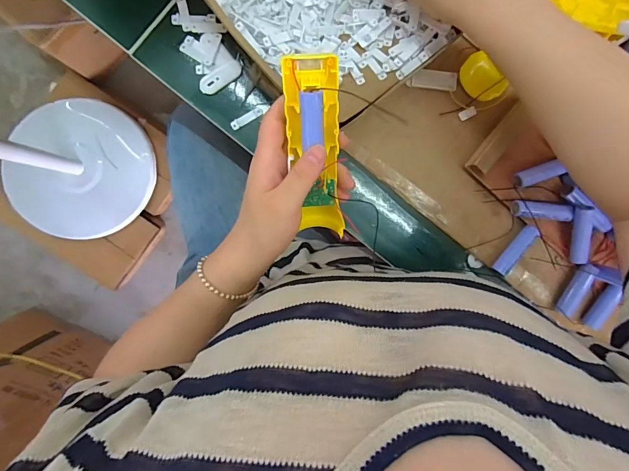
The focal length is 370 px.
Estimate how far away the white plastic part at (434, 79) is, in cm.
42.4
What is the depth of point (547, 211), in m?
0.409
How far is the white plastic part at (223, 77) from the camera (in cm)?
41.0
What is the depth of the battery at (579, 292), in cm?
43.2
